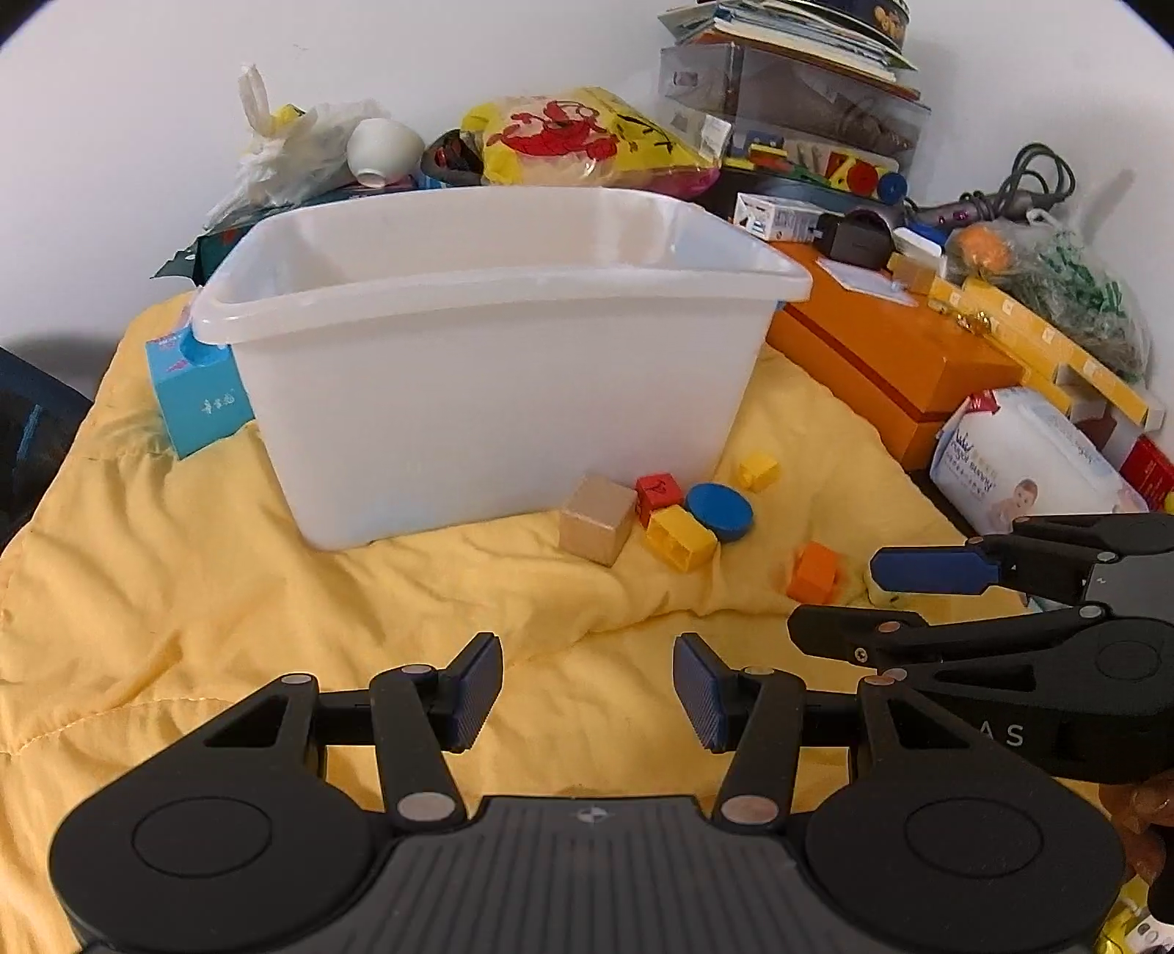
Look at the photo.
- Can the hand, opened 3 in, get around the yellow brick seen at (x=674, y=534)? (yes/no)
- Yes.
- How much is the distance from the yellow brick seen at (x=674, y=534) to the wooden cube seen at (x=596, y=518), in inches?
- 1.6 in.
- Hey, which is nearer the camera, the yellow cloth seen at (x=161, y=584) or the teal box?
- The yellow cloth.
